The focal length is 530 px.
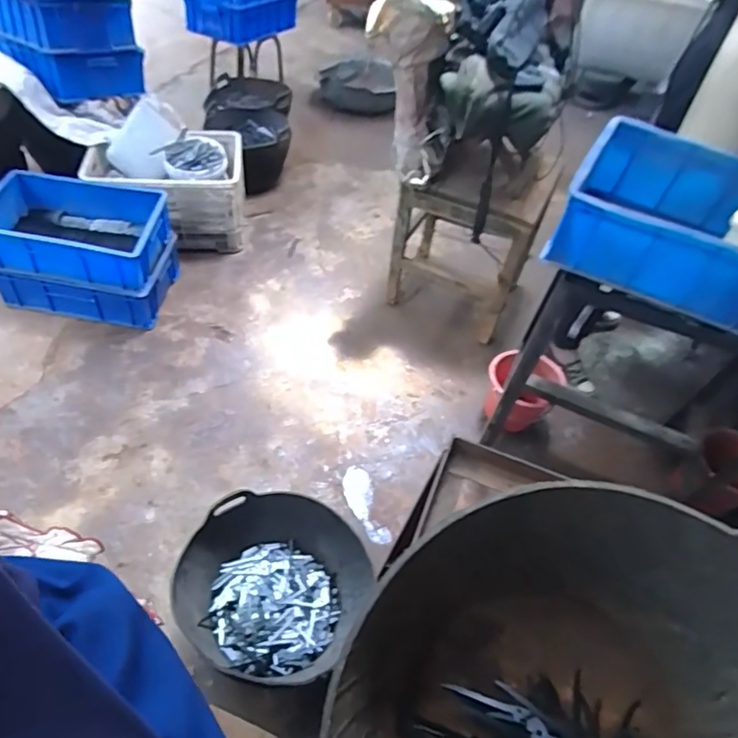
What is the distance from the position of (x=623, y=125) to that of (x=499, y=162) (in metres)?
0.656

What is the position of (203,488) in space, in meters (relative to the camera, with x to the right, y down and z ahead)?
(-0.465, 0.336, 1.414)

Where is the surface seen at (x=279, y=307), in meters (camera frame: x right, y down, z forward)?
(-0.350, -0.219, 2.045)

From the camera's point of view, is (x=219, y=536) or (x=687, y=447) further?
(x=687, y=447)

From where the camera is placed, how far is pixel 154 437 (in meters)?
1.536

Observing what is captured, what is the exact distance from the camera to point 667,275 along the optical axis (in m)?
1.052

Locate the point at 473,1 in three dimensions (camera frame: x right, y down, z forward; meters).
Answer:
(0.241, -0.883, 1.487)

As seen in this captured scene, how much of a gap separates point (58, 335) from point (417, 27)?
1.422 metres

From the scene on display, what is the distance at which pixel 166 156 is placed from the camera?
6.775ft

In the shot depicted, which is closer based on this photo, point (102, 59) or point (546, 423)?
point (546, 423)

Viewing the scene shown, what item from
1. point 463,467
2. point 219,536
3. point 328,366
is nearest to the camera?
point 463,467

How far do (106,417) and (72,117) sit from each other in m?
1.263

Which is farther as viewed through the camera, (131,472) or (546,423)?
(546,423)

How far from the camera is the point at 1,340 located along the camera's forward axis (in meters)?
1.776

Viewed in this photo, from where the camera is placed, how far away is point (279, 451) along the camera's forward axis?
153.8cm

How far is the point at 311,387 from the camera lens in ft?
5.722

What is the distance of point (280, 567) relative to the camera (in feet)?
3.991

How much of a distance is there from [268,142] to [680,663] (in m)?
2.506

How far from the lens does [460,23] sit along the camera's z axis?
60.26 inches

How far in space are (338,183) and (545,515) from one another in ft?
8.191

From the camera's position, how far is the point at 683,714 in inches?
21.05

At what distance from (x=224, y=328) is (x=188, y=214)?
21.24 inches

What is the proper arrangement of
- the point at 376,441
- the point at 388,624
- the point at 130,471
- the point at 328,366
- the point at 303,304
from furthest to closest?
the point at 303,304, the point at 328,366, the point at 376,441, the point at 130,471, the point at 388,624
